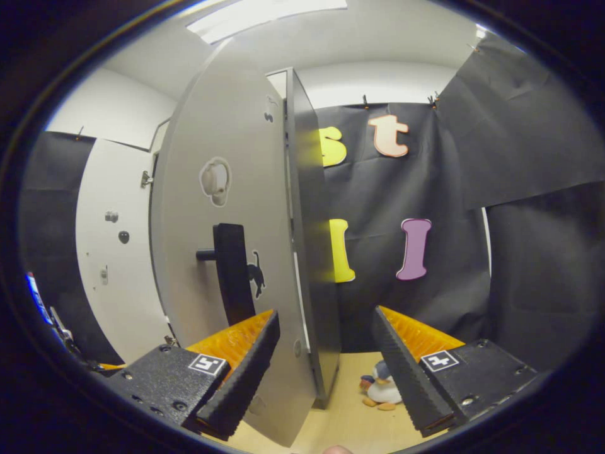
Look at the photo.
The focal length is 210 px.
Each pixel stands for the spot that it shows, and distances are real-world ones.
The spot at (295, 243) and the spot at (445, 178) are 0.87 m apart.
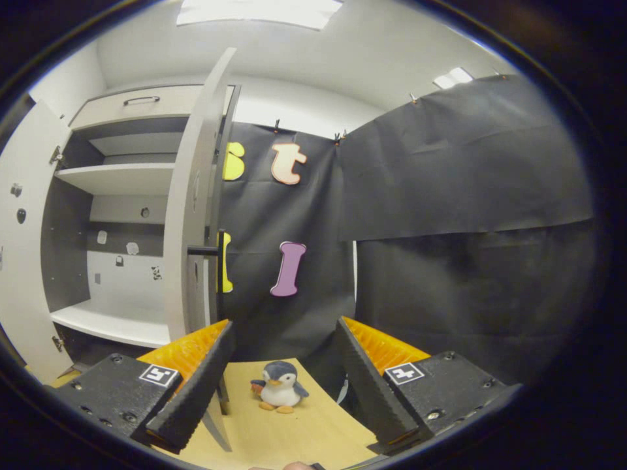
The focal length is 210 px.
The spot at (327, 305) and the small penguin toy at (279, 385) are 0.65 m apart.
